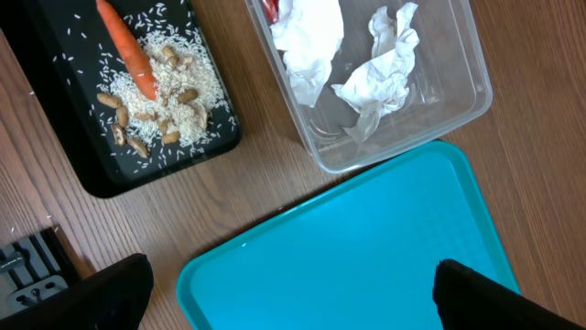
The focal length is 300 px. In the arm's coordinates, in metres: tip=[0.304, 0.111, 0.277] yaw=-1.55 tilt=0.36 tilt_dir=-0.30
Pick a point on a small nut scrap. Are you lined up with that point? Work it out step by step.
Small nut scrap: pixel (133, 141)
Going straight down, the gripper lands at: (266, 167)
Gap right in the image ≈ -0.158 m
Gap up in the image ≈ 0.032 m
Image right, in the arm's axes = (cos(yaw), sin(yaw)) = (cos(-1.55), sin(-1.55)) = (0.021, -1.000)
Image up, in the arm's axes = (-sin(yaw), cos(yaw)) = (1.000, 0.021)
Move = gap right × image right + gap up × image up = -0.158 × (0.021, -1.000) + 0.032 × (1.000, 0.021) = (0.029, 0.159) m
Target = tip + move = (0.304, 0.111) + (0.029, 0.159) = (0.333, 0.270) m
Length of the move = √(0.029² + 0.159²) = 0.162 m
Lined up (within 0.02 m)? 0.162 ≥ 0.02, so no
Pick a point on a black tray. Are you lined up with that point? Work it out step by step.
Black tray: pixel (37, 21)
Going straight down, the gripper lands at: (266, 167)
Gap right in the image ≈ -0.255 m
Gap up in the image ≈ 0.164 m
Image right, in the arm's axes = (cos(yaw), sin(yaw)) = (cos(-1.55), sin(-1.55)) = (0.021, -1.000)
Image up, in the arm's axes = (-sin(yaw), cos(yaw)) = (1.000, 0.021)
Move = gap right × image right + gap up × image up = -0.255 × (0.021, -1.000) + 0.164 × (1.000, 0.021) = (0.159, 0.258) m
Target = tip + move = (0.304, 0.111) + (0.159, 0.258) = (0.463, 0.369) m
Length of the move = √(0.159² + 0.258²) = 0.303 m
Lined up (within 0.02 m)? 0.303 ≥ 0.02, so no
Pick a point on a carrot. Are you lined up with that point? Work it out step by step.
Carrot: pixel (135, 59)
Going straight down, the gripper lands at: (266, 167)
Gap right in the image ≈ -0.143 m
Gap up in the image ≈ 0.122 m
Image right, in the arm's axes = (cos(yaw), sin(yaw)) = (cos(-1.55), sin(-1.55)) = (0.021, -1.000)
Image up, in the arm's axes = (-sin(yaw), cos(yaw)) = (1.000, 0.021)
Move = gap right × image right + gap up × image up = -0.143 × (0.021, -1.000) + 0.122 × (1.000, 0.021) = (0.119, 0.146) m
Target = tip + move = (0.304, 0.111) + (0.119, 0.146) = (0.423, 0.257) m
Length of the move = √(0.119² + 0.146²) = 0.188 m
Lined up (within 0.02 m)? 0.188 ≥ 0.02, so no
